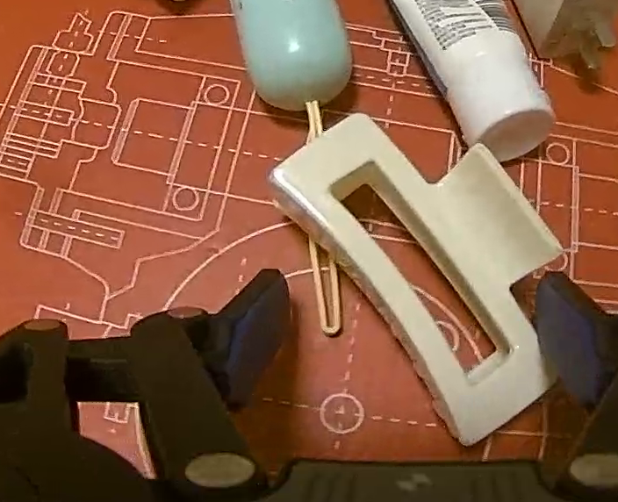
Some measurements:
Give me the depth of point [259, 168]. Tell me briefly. The depth of point [259, 168] is 20.1 centimeters.
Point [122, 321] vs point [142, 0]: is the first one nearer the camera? yes
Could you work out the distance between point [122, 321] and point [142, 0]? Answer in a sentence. Measured point to point, point [122, 321] and point [142, 0] are 11.6 centimeters apart.
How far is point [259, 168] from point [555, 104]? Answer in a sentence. Taking depth into account, point [259, 168] and point [555, 104] are 10.2 centimeters apart.
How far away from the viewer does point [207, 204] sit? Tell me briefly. The camera's distance to point [207, 204] comes out to 19.8 centimeters.
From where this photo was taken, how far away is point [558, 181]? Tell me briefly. Along the camera's viewing axis, point [558, 181] is 19.8 centimeters out.
